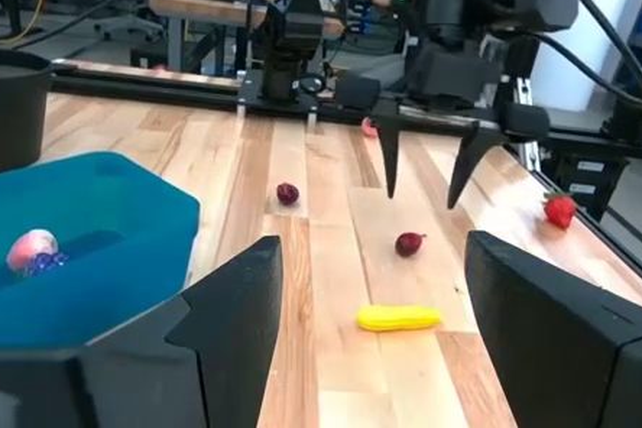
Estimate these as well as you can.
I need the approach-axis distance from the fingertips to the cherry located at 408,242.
Around 28.7 cm forward.
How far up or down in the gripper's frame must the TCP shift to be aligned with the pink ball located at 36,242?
It's 10.1 cm down in the gripper's frame.
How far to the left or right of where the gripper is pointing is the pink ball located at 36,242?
Estimate: 21.5 cm to the left.
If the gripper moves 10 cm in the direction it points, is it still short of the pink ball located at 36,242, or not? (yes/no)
Yes.
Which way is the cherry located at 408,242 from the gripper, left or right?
The cherry located at 408,242? right.
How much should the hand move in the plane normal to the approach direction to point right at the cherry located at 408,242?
Move 6.2 cm to the right and 15.2 cm down.
